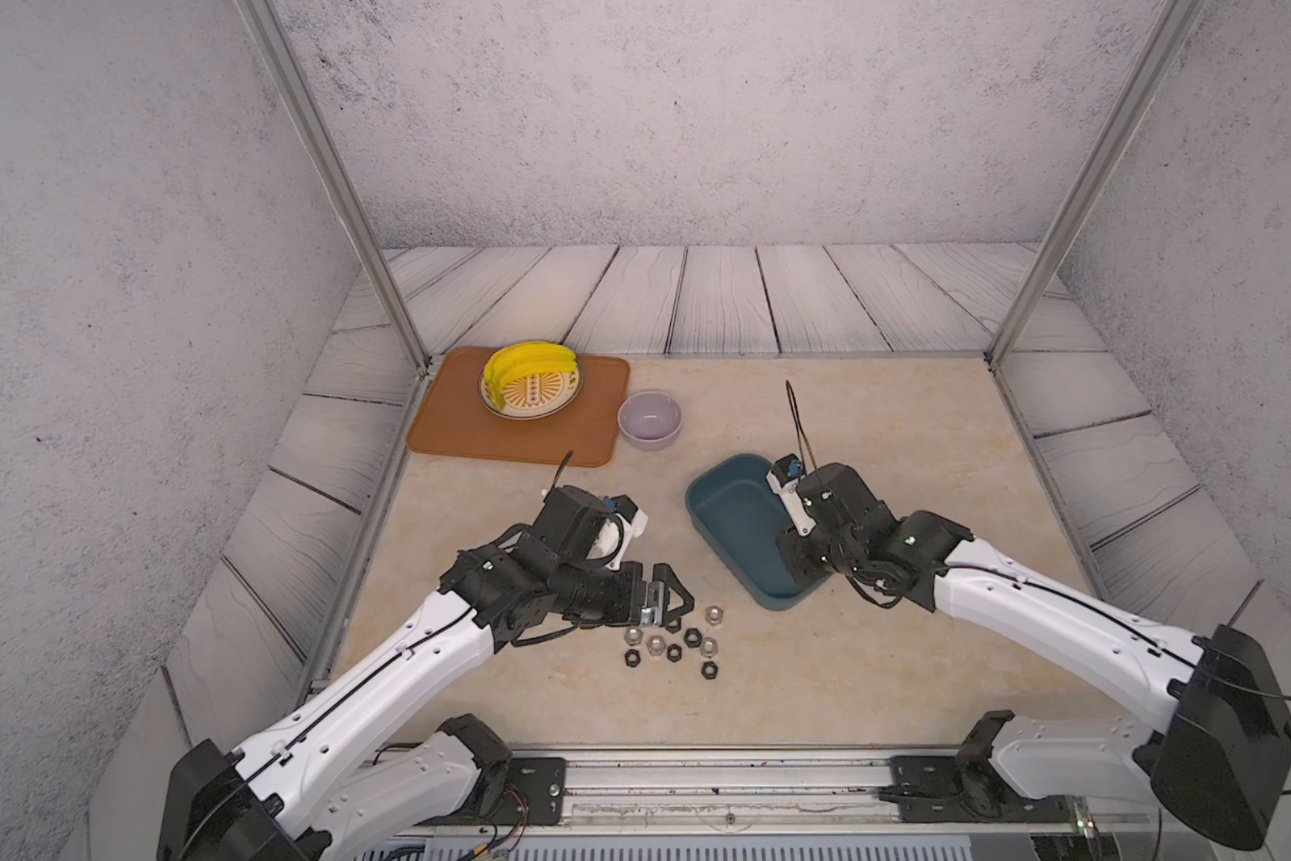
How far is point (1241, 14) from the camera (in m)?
0.726
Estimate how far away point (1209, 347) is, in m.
0.775
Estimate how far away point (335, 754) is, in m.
0.423
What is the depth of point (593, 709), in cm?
81.5
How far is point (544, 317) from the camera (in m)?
1.199
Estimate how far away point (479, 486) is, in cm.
104.8
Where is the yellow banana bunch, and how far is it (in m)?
(505, 363), 1.151 m
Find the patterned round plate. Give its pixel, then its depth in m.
(536, 396), 1.158 m
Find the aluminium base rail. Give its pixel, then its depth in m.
(606, 791), 0.757 m
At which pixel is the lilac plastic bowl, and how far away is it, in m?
(647, 420), 1.090 m
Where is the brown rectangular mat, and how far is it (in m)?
(453, 416), 1.129 m
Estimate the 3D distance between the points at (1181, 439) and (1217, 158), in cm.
36.0
